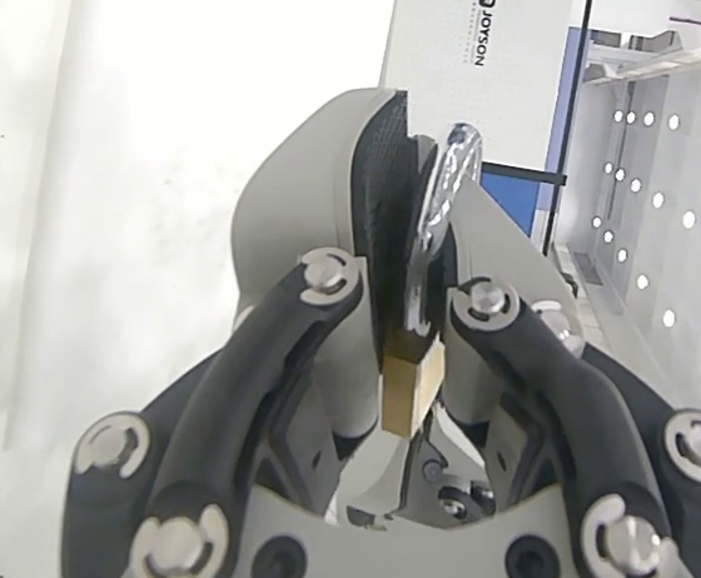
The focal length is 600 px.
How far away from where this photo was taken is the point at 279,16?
0.354m

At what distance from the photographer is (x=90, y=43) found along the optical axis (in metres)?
0.210

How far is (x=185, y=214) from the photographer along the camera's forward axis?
0.319 meters

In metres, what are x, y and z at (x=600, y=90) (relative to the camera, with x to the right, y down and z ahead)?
(3.024, -2.345, 6.678)

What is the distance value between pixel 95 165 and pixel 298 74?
0.217 m

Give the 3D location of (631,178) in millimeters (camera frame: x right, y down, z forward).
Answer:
(3388, -1275, 6802)

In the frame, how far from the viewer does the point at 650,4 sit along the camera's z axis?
5225mm

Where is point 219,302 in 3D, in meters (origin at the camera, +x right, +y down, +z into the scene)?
(-0.082, 0.007, 0.401)

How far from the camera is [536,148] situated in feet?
9.406

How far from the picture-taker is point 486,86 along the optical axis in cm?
282.4

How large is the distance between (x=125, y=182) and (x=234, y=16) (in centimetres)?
11.1

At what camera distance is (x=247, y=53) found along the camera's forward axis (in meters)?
0.327

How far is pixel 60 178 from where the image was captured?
221 mm

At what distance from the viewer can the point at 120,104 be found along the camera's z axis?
0.237m
